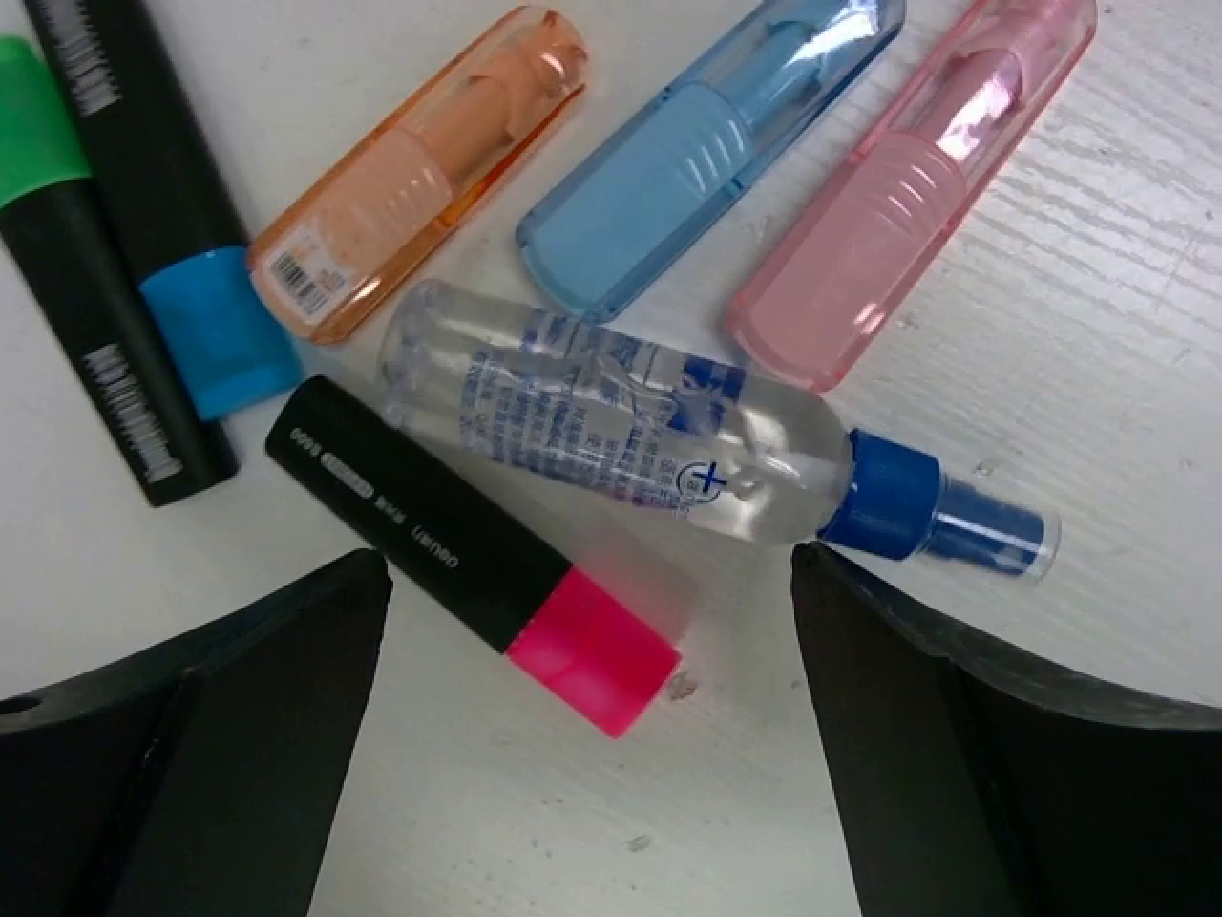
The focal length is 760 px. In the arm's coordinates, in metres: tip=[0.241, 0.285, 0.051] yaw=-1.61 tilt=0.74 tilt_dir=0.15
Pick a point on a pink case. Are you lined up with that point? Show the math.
Pink case: at (881, 220)
Spot straight below the gripper: (609, 533)
Offset right in the image ≈ 0.054 m
Offset up in the image ≈ 0.064 m
Image right, in the arm's axes = (cos(yaw), sin(yaw)) = (cos(-1.61), sin(-1.61)) = (-0.039, -0.999)
Image up, in the arm's axes = (-sin(yaw), cos(yaw)) = (0.999, -0.039)
Move = offset right × image right + offset up × image up = 0.054 × (-0.039, -0.999) + 0.064 × (0.999, -0.039) = (0.062, -0.056) m
Target = tip + move = (0.241, 0.285) + (0.062, -0.056) = (0.303, 0.229) m
Length of the move = √(0.062² + (-0.056)²) = 0.084 m
Lined up (within 0.02 m)? 0.084 ≥ 0.02, so no
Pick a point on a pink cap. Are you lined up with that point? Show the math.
Pink cap: at (583, 644)
Spot straight below the gripper: (609, 533)
Offset right in the image ≈ -0.005 m
Offset up in the image ≈ -0.023 m
Image right, in the arm's axes = (cos(yaw), sin(yaw)) = (cos(-1.61), sin(-1.61)) = (-0.039, -0.999)
Image up, in the arm's axes = (-sin(yaw), cos(yaw)) = (0.999, -0.039)
Move = offset right × image right + offset up × image up = -0.005 × (-0.039, -0.999) + (-0.023) × (0.999, -0.039) = (-0.023, 0.006) m
Target = tip + move = (0.241, 0.285) + (-0.023, 0.006) = (0.218, 0.291) m
Length of the move = √((-0.023)² + 0.006²) = 0.024 m
Lined up (within 0.02 m)? 0.024 ≥ 0.02, so no
